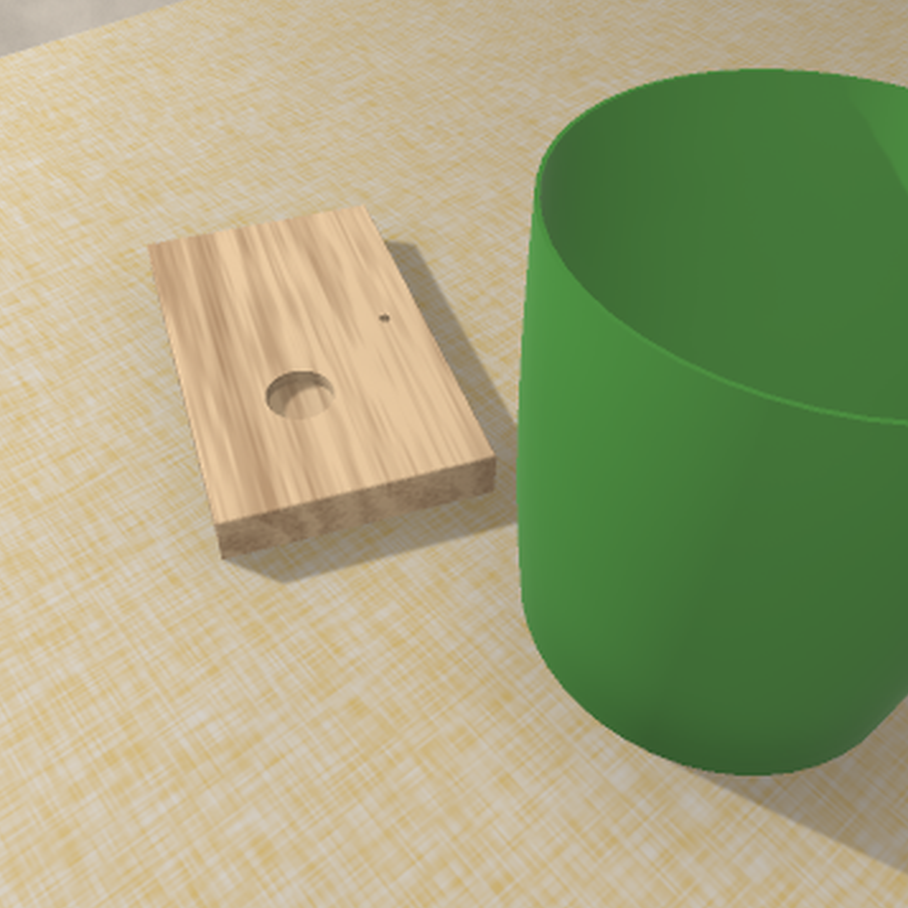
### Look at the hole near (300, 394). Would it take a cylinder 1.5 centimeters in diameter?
Yes

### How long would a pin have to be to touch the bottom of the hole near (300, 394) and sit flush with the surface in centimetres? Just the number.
0.6

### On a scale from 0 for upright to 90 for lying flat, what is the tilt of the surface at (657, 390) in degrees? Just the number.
0

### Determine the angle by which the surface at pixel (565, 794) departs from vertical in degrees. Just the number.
90

